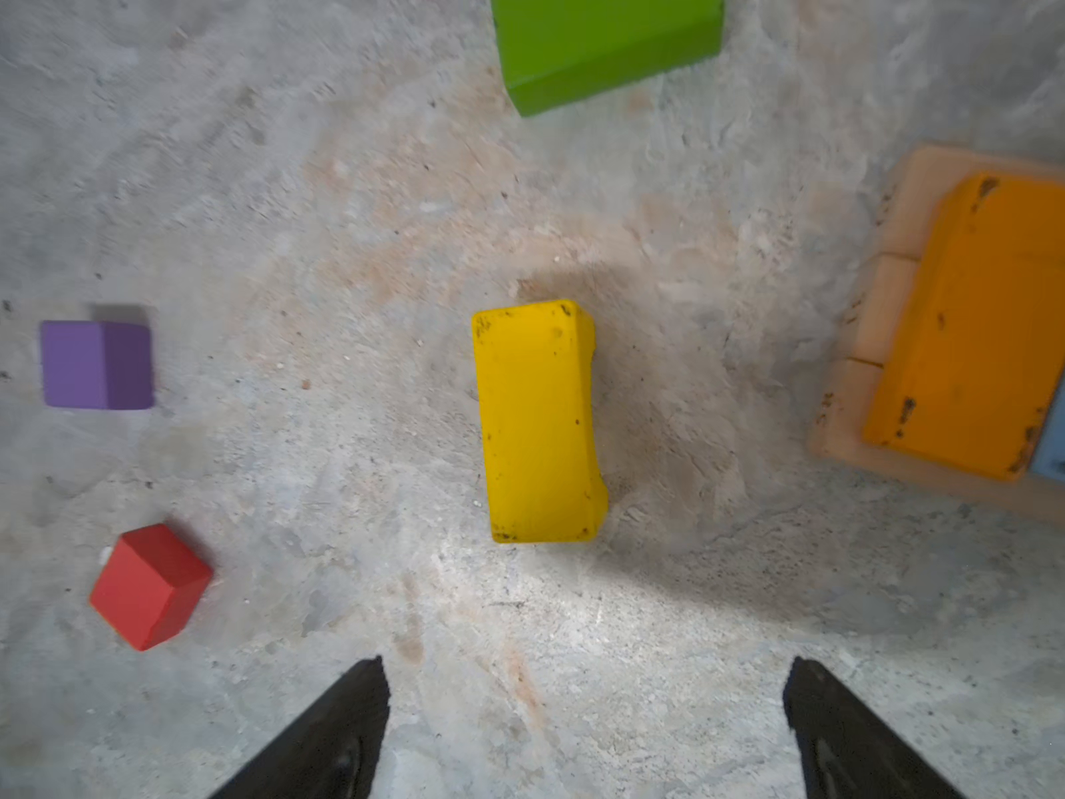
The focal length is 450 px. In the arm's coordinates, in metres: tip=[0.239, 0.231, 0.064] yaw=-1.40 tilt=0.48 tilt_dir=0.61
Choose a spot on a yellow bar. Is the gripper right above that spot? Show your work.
Yellow bar: pixel (539, 421)
Spot straight below the gripper: (615, 587)
Offset right in the image ≈ -0.017 m
Offset up in the image ≈ 0.051 m
Image right, in the arm's axes = (cos(yaw), sin(yaw)) = (cos(-1.40), sin(-1.40)) = (0.170, -0.985)
Image up, in the arm's axes = (-sin(yaw), cos(yaw)) = (0.985, 0.170)
Move = offset right × image right + offset up × image up = -0.017 × (0.170, -0.985) + 0.051 × (0.985, 0.170) = (0.047, 0.025) m
New position = tip + move = (0.239, 0.231) + (0.047, 0.025) = (0.286, 0.256) m
Length of the move = √(0.047² + 0.025²) = 0.053 m
Lined up (within 0.02 m)? 0.053 ≥ 0.02, so no
